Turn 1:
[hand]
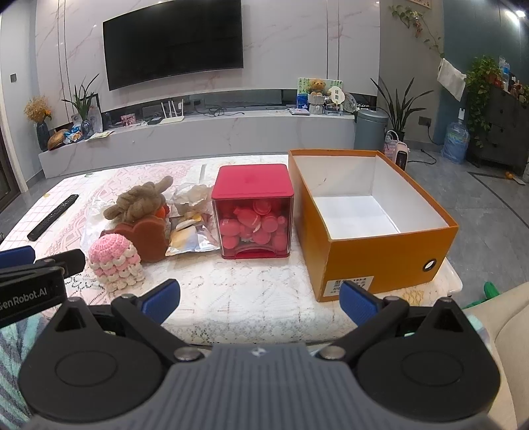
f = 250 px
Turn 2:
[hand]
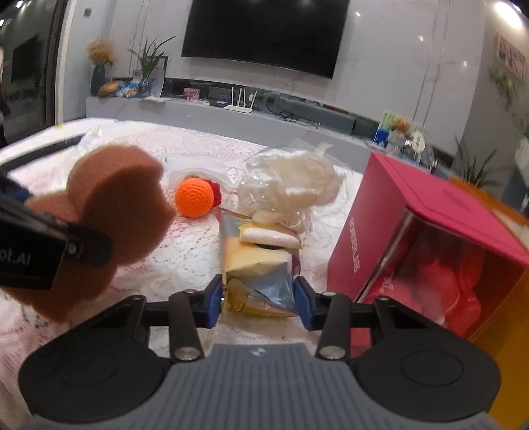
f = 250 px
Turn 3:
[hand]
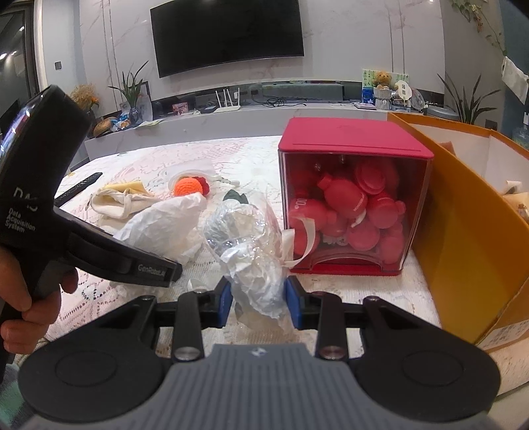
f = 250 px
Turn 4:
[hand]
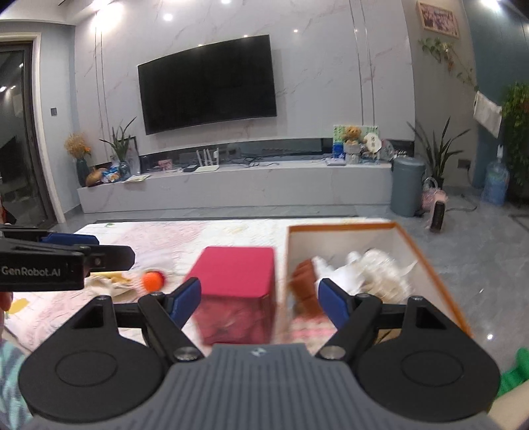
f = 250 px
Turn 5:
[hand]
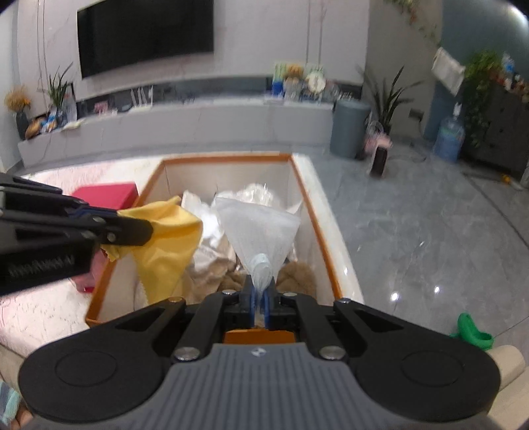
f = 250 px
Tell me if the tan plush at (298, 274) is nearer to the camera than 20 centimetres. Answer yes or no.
no
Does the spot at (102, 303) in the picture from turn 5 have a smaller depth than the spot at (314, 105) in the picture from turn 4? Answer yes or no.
yes
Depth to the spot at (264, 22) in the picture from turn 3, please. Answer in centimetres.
132.4 centimetres
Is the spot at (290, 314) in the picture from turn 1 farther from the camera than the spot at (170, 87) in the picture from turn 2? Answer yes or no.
no
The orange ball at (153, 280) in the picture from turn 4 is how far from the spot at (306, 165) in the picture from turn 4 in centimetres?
151.8 centimetres
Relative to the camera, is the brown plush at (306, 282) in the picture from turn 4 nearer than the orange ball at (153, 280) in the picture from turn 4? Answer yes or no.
yes
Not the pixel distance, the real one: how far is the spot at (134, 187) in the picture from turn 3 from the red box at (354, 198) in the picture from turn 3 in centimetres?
30.1 centimetres
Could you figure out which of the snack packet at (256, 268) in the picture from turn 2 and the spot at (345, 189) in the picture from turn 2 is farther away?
the spot at (345, 189) in the picture from turn 2
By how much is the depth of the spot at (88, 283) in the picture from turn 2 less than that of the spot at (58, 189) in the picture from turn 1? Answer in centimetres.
54.2 centimetres
